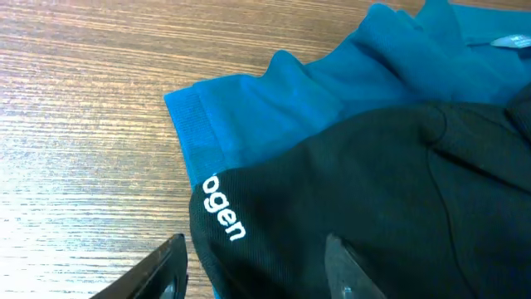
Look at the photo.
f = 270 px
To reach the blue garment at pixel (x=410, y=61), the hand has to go right.
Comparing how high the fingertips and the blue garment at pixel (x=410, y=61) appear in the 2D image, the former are lower.
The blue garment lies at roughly 15.7 cm from the camera.
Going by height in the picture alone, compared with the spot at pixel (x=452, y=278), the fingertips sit higher.
